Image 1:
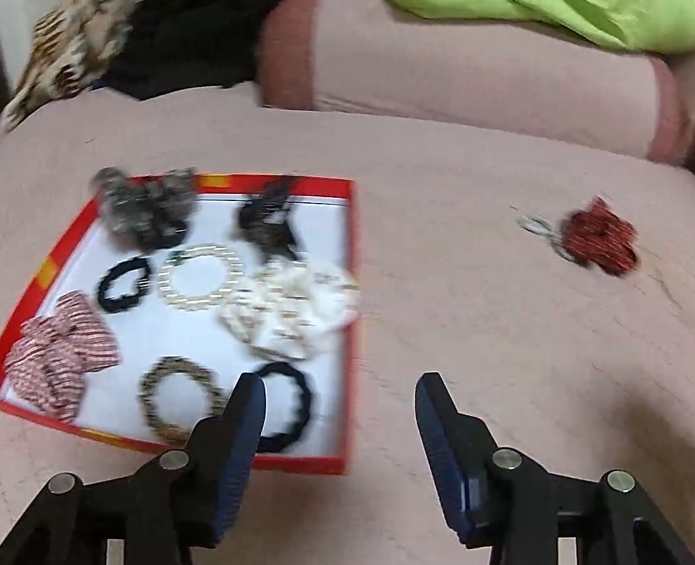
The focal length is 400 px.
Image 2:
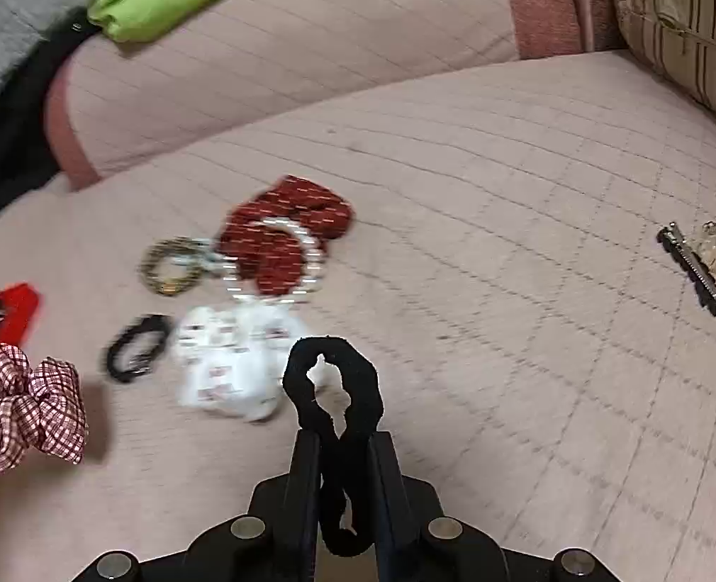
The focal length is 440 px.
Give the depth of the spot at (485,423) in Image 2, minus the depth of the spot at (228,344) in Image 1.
-0.076 m
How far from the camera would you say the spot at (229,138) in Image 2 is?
around 0.479 m
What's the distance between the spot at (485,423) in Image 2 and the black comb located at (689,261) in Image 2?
around 0.158 m
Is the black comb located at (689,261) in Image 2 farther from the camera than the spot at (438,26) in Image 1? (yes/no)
no
